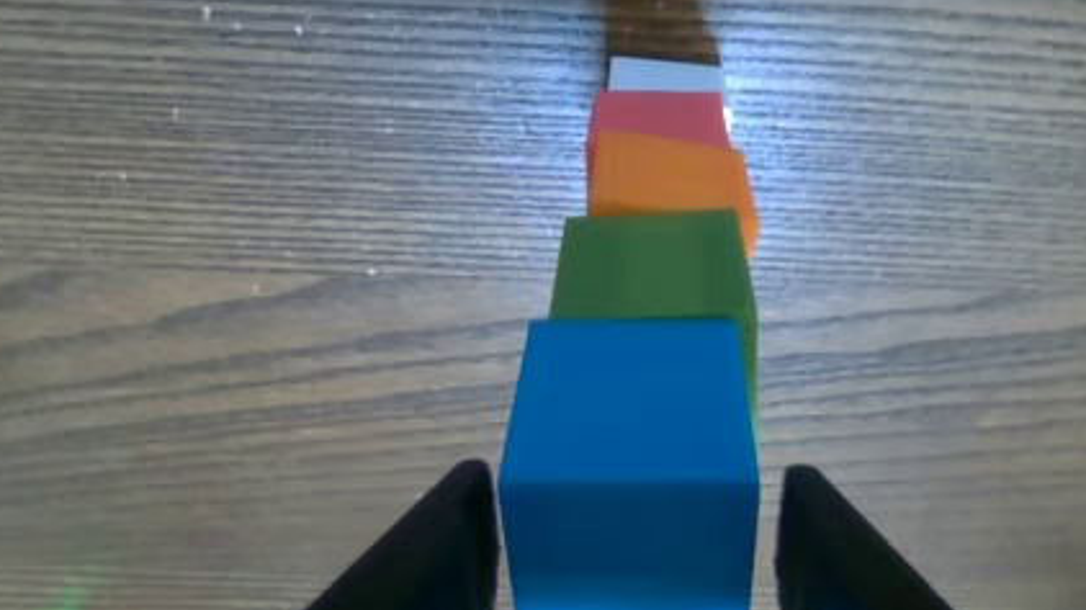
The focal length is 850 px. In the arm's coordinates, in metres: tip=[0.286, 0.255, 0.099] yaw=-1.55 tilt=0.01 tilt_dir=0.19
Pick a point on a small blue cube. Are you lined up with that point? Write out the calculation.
Small blue cube: pixel (631, 469)
Where the gripper would land: (639, 493)
Offset right in the picture: about -0.002 m
Offset up in the picture: about 0.013 m
Picture right, in the arm's axes = (cos(yaw), sin(yaw)) = (cos(-1.55), sin(-1.55)) = (0.021, -1.000)
Picture up, in the arm's axes = (-sin(yaw), cos(yaw)) = (1.000, 0.021)
Move = offset right * picture right + offset up * picture up = -0.002 * (0.021, -1.000) + 0.013 * (1.000, 0.021) = (0.013, 0.002) m
New position = tip + move = (0.286, 0.255) + (0.013, 0.002) = (0.299, 0.257) m
Length of the move = sqrt(0.013^2 + 0.002^2) = 0.013 m
Lined up (within 0.02 m)? 0.013 < 0.02, so yes
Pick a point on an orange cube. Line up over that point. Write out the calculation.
Orange cube: pixel (654, 173)
Where the gripper would land: (639, 493)
Offset right in the picture: about 0.000 m
Offset up in the picture: about 0.017 m
Picture right, in the arm's axes = (cos(yaw), sin(yaw)) = (cos(-1.55), sin(-1.55)) = (0.021, -1.000)
Picture up, in the arm's axes = (-sin(yaw), cos(yaw)) = (1.000, 0.021)
Move = offset right * picture right + offset up * picture up = 0.000 * (0.021, -1.000) + 0.017 * (1.000, 0.021) = (0.017, 0.000) m
New position = tip + move = (0.286, 0.255) + (0.017, 0.000) = (0.303, 0.255) m
Length of the move = sqrt(0.017^2 + 0.000^2) = 0.017 m
Lined up before moving (within 0.02 m)? 0.017 < 0.02, so yes
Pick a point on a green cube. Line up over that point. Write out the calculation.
Green cube: pixel (649, 266)
Where the gripper would land: (639, 493)
Offset right in the picture: about 0.000 m
Offset up in the picture: about 0.016 m
Picture right, in the arm's axes = (cos(yaw), sin(yaw)) = (cos(-1.55), sin(-1.55)) = (0.021, -1.000)
Picture up, in the arm's axes = (-sin(yaw), cos(yaw)) = (1.000, 0.021)
Move = offset right * picture right + offset up * picture up = 0.000 * (0.021, -1.000) + 0.016 * (1.000, 0.021) = (0.016, 0.000) m
New position = tip + move = (0.286, 0.255) + (0.016, 0.000) = (0.302, 0.255) m
Length of the move = sqrt(0.016^2 + 0.000^2) = 0.016 m
Lined up before moving (within 0.02 m)? 0.016 < 0.02, so yes
